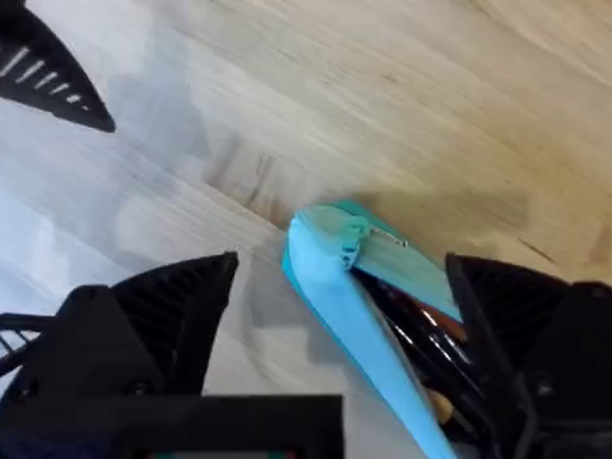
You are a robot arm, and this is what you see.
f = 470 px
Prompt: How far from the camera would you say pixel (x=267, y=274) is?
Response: 36.8 cm.

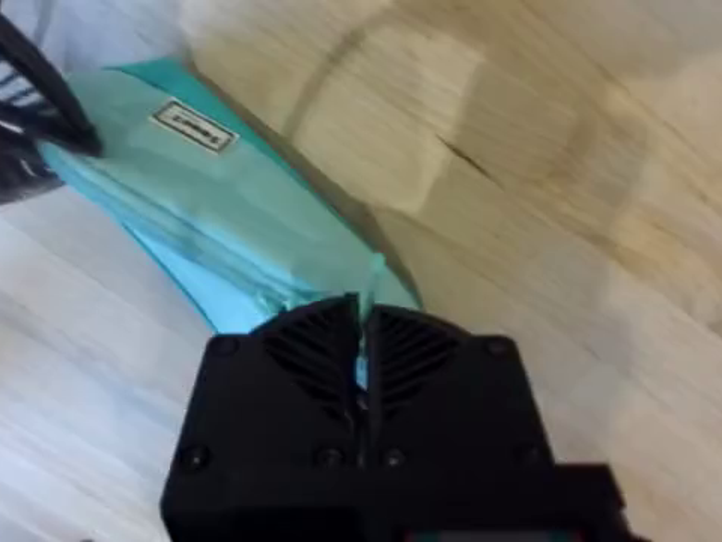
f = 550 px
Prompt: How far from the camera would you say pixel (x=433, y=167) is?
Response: 27.1 cm.

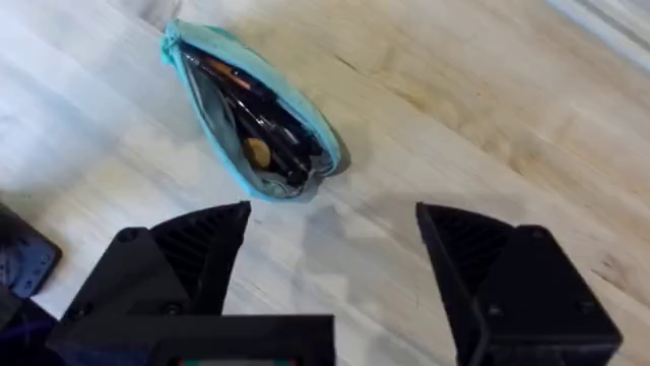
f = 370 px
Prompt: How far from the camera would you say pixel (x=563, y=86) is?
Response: 41.1 cm.

